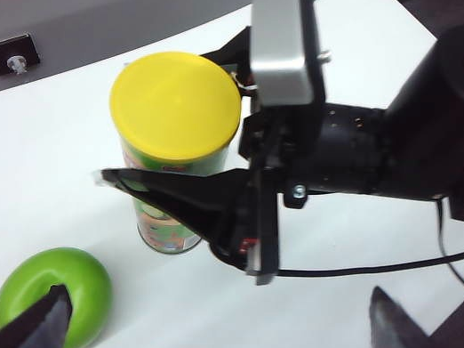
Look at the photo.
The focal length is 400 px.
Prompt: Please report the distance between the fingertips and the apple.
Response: 24.8 cm

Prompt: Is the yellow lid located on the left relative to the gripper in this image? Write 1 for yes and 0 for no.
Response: 1

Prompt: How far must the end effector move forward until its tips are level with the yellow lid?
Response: 13.7 cm

